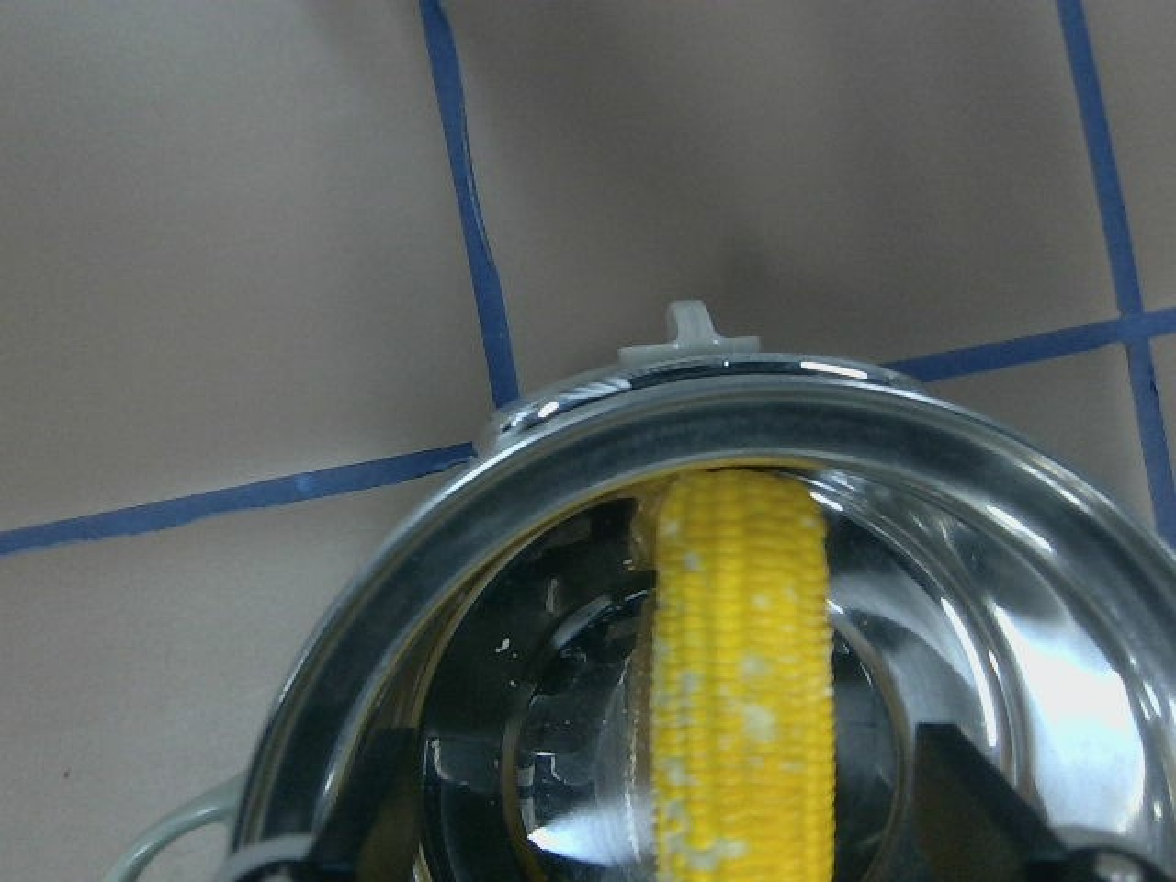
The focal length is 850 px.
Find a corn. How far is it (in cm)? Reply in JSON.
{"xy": [741, 702], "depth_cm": 23.5}
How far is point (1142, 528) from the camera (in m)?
0.20
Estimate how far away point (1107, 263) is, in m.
0.33
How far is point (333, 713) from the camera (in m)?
0.19
